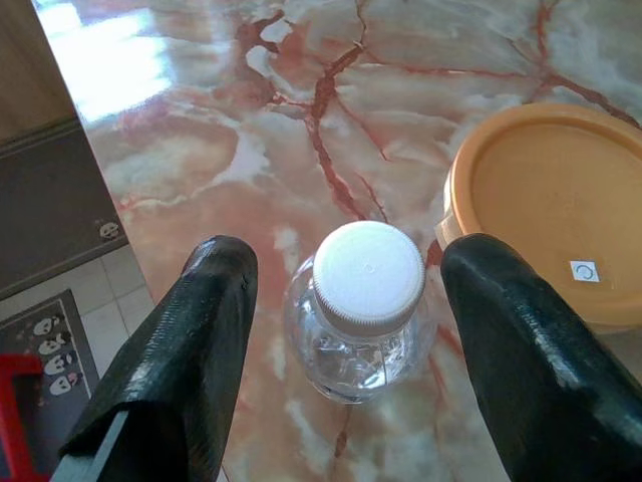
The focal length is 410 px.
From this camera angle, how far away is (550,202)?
0.674 ft

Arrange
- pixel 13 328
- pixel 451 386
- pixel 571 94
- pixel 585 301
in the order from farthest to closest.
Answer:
pixel 13 328 > pixel 571 94 > pixel 451 386 > pixel 585 301

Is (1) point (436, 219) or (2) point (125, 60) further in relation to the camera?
(2) point (125, 60)

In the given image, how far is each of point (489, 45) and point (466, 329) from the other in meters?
0.307

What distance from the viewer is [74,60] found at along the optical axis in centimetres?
31.8

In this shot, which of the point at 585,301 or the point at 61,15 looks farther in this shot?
the point at 61,15

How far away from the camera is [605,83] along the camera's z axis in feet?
1.006

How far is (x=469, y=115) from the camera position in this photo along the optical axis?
0.954 ft

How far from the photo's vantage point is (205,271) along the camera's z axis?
0.269 ft

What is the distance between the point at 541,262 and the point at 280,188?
6.09 inches

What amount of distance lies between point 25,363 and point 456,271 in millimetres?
1064

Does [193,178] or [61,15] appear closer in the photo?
[193,178]

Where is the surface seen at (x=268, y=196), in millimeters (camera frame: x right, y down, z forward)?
(-36, -28, 260)

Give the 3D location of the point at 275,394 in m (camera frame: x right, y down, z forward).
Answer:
(-0.025, 0.078, 0.207)

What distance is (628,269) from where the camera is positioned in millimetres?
186

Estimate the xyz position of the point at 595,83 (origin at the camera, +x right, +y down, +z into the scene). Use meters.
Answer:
(0.204, -0.118, 0.307)

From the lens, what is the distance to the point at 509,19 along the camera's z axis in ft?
1.114

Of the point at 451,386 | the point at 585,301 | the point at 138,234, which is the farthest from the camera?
the point at 138,234

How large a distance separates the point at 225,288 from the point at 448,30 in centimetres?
33.4

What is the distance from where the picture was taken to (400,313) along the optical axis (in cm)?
9.4

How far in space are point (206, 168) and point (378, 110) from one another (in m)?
0.127

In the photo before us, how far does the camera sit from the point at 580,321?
6.6 centimetres

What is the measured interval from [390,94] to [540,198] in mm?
140
